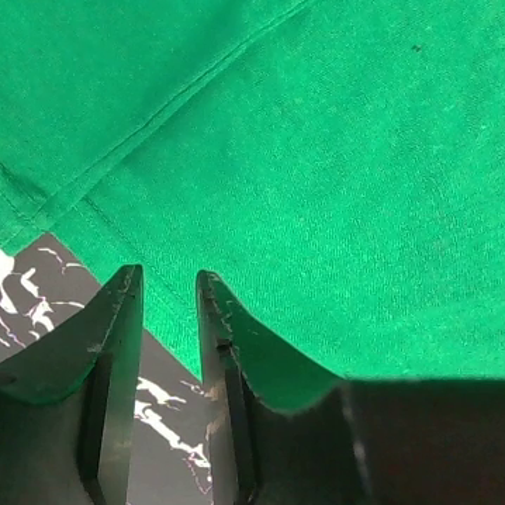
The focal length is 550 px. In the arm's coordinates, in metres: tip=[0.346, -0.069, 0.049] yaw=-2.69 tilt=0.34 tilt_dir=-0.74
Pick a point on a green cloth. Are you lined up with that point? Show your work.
Green cloth: at (329, 86)
Spot straight below the gripper: (185, 210)
Gap right in the image ≈ 0.039 m
Gap up in the image ≈ 0.044 m
Image right, in the arm's axes = (cos(yaw), sin(yaw)) = (cos(-2.69), sin(-2.69)) = (-0.900, -0.436)
Image up, in the arm's axes = (-sin(yaw), cos(yaw)) = (0.436, -0.900)
Move = gap right × image right + gap up × image up = 0.039 × (-0.900, -0.436) + 0.044 × (0.436, -0.900) = (-0.016, -0.057) m
New position = tip + move = (0.346, -0.069) + (-0.016, -0.057) = (0.330, -0.126) m
Length of the move = √((-0.016)² + (-0.057)²) = 0.059 m
Lined up (within 0.02 m)? 0.059 ≥ 0.02, so no
